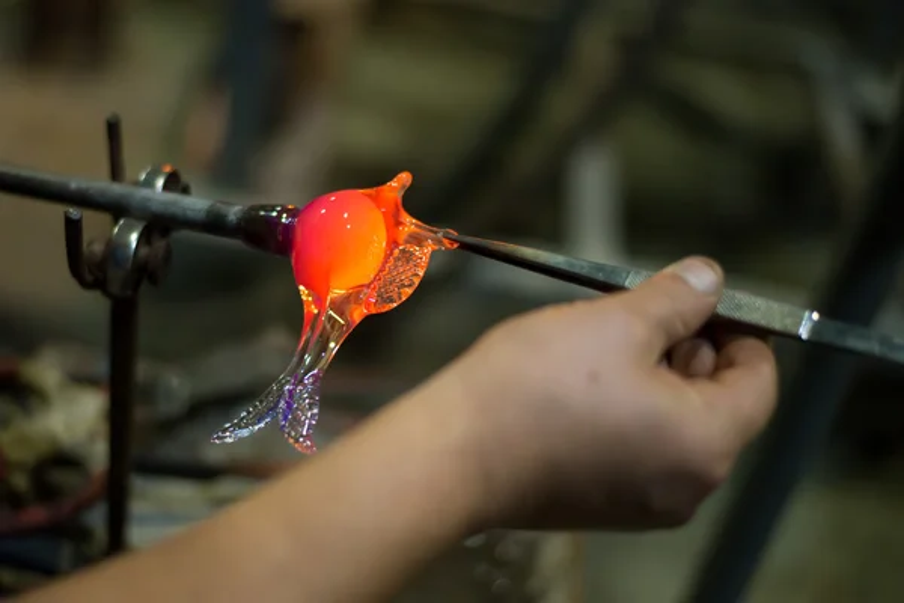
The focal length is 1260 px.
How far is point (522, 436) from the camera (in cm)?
41.8
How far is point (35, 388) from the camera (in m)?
0.667
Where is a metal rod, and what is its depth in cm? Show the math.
Pixel: (119, 380)
Endpoints: (113, 115), (119, 552)
Size in the image = sqrt((119 - 113)^2 + (552 - 115)^2) = 437 px
Physical size ≈ 18.1 cm
Distance from the camera = focal length * physical size / size in the image = 1260 * 18.1 / 437 = 52.2 cm
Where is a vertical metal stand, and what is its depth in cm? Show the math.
Pixel: (122, 291)
Endpoints: (113, 554), (116, 116)
Size in the image = sqrt((116 - 113)^2 + (554 - 116)^2) = 438 px
Physical size ≈ 16.5 cm
Distance from the camera = focal length * physical size / size in the image = 1260 * 16.5 / 438 = 47.5 cm
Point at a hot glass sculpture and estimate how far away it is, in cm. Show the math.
Pixel: (339, 293)
Endpoints: (234, 440), (403, 172)
Size in the image = sqrt((403 - 234)^2 + (440 - 172)^2) = 317 px
Physical size ≈ 11.2 cm
Distance from the camera = focal length * physical size / size in the image = 1260 * 11.2 / 317 = 44.5 cm
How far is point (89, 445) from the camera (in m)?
0.650
